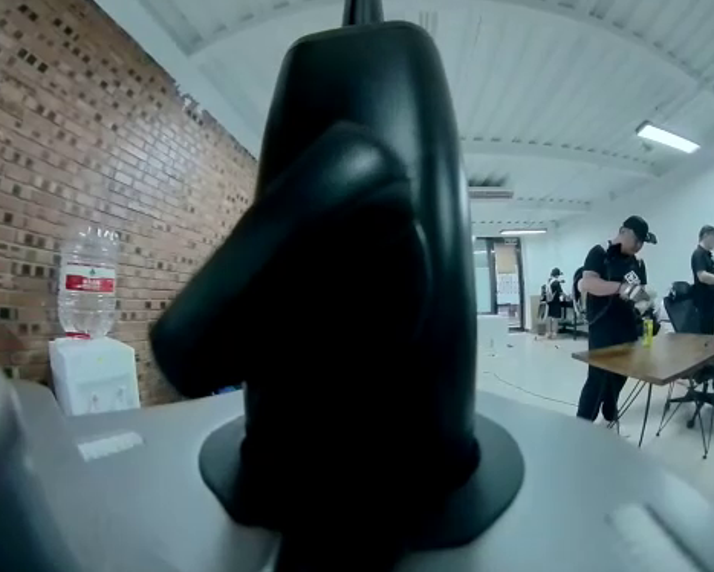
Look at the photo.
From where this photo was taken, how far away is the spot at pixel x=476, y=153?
~2080 mm.
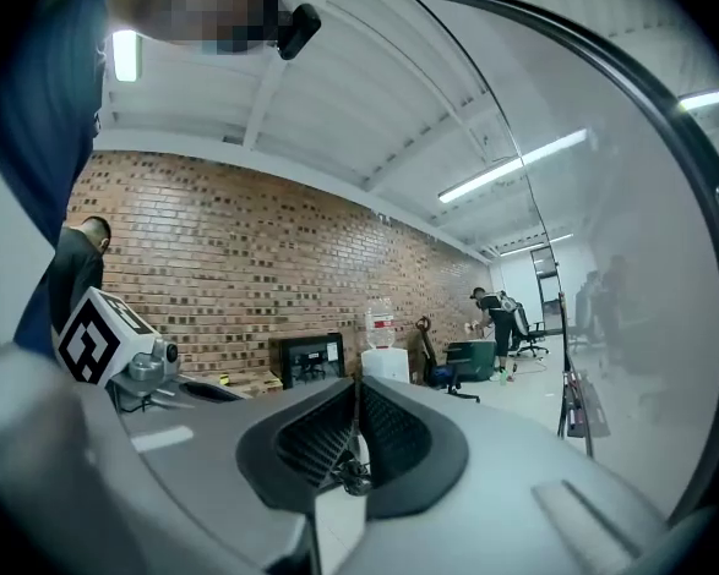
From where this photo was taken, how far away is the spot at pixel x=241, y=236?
~1077 mm.
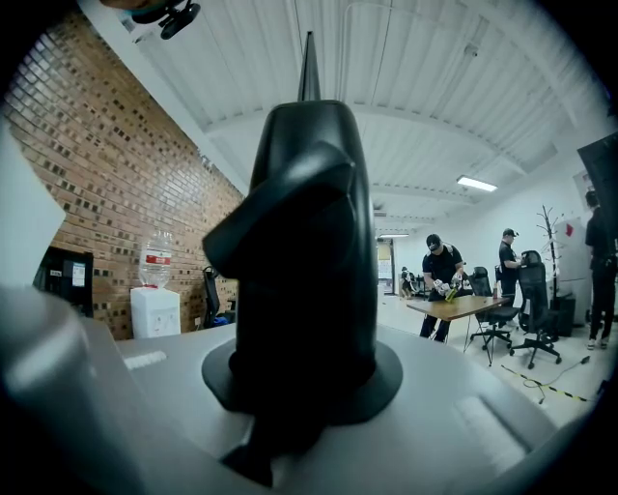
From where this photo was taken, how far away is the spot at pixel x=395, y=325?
~2131 mm.
